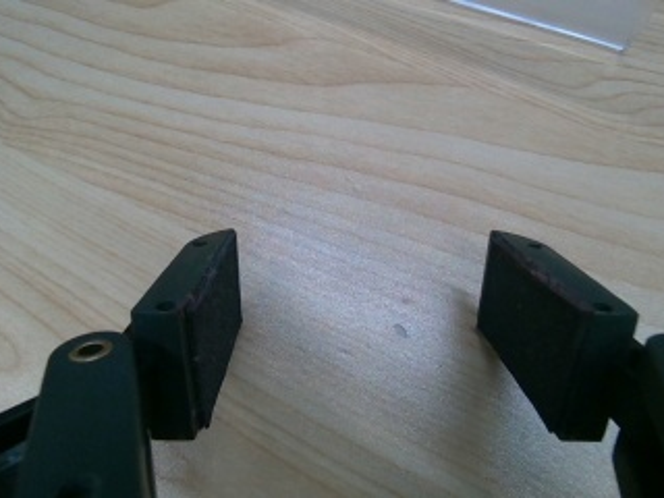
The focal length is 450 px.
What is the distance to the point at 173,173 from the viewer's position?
12.7 cm

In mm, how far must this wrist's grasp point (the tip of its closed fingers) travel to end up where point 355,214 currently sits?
18

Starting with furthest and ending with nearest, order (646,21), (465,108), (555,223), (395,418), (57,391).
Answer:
(646,21)
(465,108)
(555,223)
(395,418)
(57,391)

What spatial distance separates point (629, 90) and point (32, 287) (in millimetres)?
185

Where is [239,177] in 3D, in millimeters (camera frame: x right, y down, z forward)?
(-26, -20, 127)

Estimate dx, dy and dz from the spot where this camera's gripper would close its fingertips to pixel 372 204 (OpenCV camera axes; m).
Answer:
(0.004, -0.019, 0.010)

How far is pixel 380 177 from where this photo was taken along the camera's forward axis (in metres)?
0.127

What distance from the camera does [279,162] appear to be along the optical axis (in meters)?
0.130

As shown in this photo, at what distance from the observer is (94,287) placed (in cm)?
11.0

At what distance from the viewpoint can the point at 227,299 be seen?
88 mm

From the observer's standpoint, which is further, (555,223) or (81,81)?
(81,81)

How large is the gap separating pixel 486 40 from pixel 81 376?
6.27 inches

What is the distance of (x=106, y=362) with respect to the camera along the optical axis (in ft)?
0.209

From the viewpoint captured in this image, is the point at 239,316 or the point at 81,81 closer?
the point at 239,316

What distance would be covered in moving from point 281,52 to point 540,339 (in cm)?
12.6

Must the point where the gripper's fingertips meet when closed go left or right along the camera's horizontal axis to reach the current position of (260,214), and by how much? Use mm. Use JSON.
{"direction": "left", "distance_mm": 26}

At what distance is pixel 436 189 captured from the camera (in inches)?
4.95

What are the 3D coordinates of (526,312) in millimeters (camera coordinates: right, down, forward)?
(32, 10, 75)

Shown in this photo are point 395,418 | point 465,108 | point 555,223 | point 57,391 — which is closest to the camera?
point 57,391

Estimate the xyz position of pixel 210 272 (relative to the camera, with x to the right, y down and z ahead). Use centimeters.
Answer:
(-2.1, 0.4, 7.9)

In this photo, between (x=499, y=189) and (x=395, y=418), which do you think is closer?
(x=395, y=418)

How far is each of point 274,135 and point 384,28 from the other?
0.207ft

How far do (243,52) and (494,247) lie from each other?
0.113 m

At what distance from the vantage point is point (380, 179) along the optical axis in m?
0.127

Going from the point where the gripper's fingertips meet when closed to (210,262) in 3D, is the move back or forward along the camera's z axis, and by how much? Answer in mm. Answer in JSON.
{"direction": "back", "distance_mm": 31}

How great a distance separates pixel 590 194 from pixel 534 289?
6.9 cm

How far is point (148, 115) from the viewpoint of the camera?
138 millimetres
